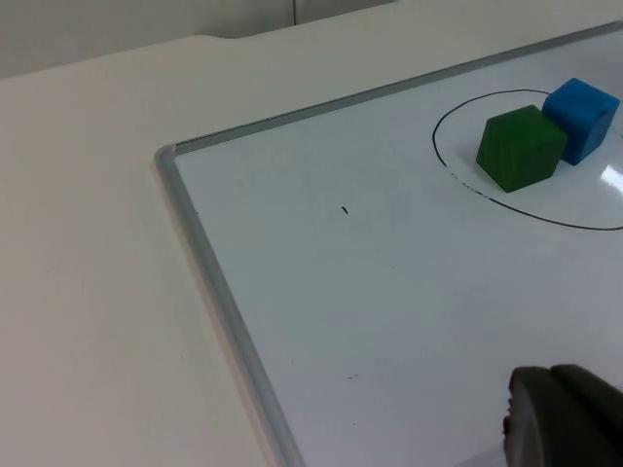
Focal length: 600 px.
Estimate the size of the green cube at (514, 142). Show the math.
Physical size ≈ 7.7 cm
Edges: (491, 119), (549, 176)
Size in pixels = √((549 − 491)² + (176 − 119)²) = 81 px
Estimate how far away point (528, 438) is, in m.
0.106
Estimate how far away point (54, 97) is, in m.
0.644
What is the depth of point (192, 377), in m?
0.418
